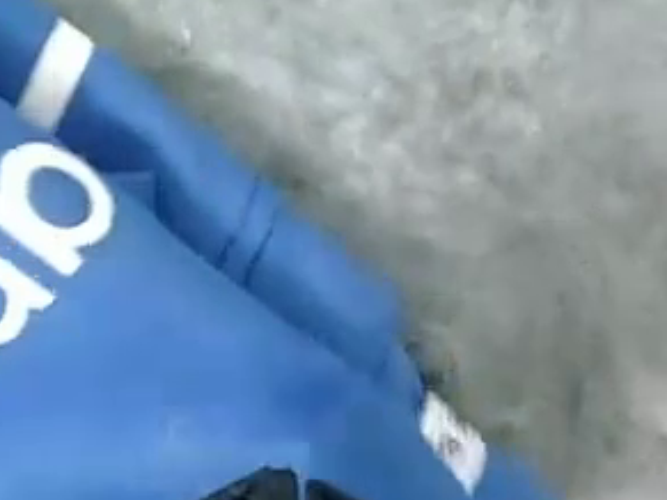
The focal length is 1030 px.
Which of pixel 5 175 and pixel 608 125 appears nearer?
pixel 5 175

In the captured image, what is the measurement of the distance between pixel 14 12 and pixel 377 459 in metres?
0.070

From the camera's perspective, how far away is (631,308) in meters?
0.148

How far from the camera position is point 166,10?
0.137 metres

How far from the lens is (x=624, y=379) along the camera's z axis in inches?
5.96

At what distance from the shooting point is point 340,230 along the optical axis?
0.477ft

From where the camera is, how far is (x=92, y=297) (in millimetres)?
118

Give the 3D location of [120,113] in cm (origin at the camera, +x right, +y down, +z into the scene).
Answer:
(-2.6, -1.7, 13.0)

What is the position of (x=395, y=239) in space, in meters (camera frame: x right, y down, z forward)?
(0.009, -0.001, 0.145)

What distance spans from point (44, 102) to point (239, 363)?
0.040 m

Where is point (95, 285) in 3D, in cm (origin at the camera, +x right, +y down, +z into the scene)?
(-2.7, 0.4, 11.9)

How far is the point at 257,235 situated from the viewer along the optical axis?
130 millimetres

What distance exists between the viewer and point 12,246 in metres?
0.119

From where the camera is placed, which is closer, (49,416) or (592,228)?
(49,416)

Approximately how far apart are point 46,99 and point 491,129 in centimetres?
5.7

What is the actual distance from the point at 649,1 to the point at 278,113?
5.0cm

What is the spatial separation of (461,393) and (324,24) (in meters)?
0.056

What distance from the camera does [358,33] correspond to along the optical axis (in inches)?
5.40

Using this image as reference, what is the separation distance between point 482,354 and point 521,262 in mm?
15

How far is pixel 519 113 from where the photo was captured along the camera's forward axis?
14.0 cm

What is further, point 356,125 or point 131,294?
point 356,125
